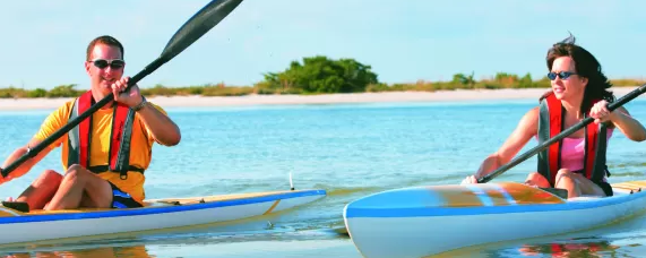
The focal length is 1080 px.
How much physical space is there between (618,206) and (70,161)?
3171mm

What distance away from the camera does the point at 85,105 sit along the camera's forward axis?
242 inches

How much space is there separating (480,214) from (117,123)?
2106mm

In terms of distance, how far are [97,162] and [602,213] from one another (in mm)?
2853

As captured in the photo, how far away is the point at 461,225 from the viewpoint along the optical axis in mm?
5174

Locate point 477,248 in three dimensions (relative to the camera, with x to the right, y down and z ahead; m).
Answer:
(0.77, 0.60, 5.39)

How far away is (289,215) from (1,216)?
7.33 ft

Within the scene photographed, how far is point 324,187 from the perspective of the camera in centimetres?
978

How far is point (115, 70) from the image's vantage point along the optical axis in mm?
5959

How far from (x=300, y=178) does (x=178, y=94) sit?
2405 centimetres

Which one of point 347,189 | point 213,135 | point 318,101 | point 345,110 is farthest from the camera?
point 318,101

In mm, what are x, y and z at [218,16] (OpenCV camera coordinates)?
(-665, -720, 6944)

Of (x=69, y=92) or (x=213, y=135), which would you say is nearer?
(x=213, y=135)

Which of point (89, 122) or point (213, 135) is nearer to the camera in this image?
point (89, 122)

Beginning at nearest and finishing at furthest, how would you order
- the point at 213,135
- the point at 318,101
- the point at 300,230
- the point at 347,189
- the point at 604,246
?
the point at 604,246 → the point at 300,230 → the point at 347,189 → the point at 213,135 → the point at 318,101

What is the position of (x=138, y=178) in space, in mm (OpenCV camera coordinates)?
(-1072, 286, 6356)

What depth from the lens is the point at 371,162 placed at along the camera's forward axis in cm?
1190

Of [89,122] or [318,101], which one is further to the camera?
[318,101]

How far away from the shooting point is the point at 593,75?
5906mm

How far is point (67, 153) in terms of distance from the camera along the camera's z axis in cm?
624

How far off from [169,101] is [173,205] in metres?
26.2

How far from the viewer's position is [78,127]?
6.12 meters

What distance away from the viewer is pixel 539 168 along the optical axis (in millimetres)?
6216
